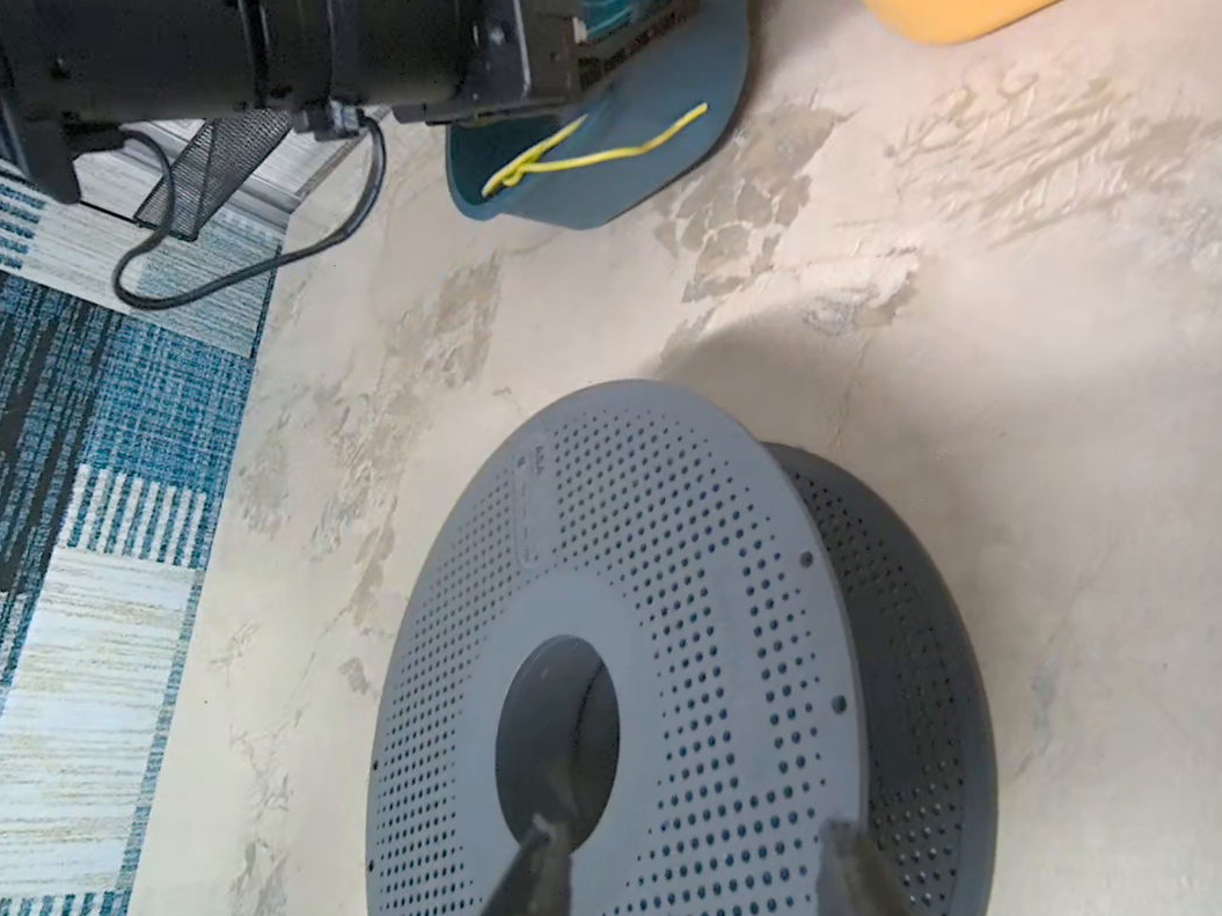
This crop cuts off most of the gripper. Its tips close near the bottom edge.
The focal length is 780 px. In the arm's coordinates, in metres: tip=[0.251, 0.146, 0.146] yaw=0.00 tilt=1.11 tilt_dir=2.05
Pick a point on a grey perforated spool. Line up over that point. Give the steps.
Grey perforated spool: at (633, 546)
Going straight down, the gripper lands at: (1075, 854)
Gap right in the image ≈ -0.079 m
Gap up in the image ≈ 0.072 m
Image right, in the arm's axes = (cos(yaw), sin(yaw)) = (cos(0.00), sin(0.00)) = (1.000, 0.000)
Image up, in the arm's axes = (-sin(yaw), cos(yaw)) = (0.000, 1.000)
Move = gap right · image right + gap up · image up = -0.079 · (1.000, 0.000) + 0.072 · (0.000, 1.000) = (-0.079, 0.072) m
Goal = tip + move = (0.251, 0.146) + (-0.079, 0.072) = (0.172, 0.218) m
Distance to move = √((-0.079)² + 0.072²) = 0.107 m
Lined up before the move (within 0.02 m)? 0.107 ≥ 0.02, so no
